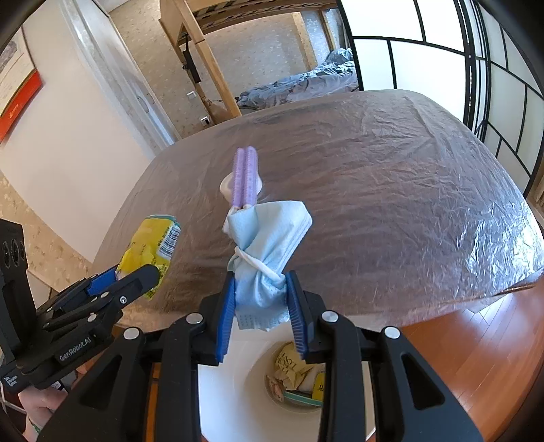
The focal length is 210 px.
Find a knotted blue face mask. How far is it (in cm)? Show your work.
Location: (267, 232)
Opposite edges: (269, 202), (269, 329)
Span in the image = 329 - 202 = 127 px
Physical span ≈ 7.3 cm
Distance from the camera = focal length × physical span / span in the image = 210 × 7.3 / 127 = 12.1 cm
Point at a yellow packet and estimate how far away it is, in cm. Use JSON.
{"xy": [153, 241], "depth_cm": 14.7}
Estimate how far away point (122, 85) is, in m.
0.652
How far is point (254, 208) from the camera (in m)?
0.127
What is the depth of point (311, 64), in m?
2.175
